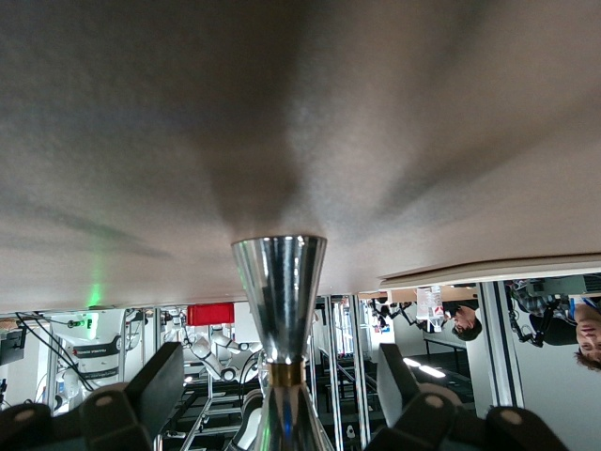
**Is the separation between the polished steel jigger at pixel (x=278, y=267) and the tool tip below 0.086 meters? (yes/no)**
Yes.

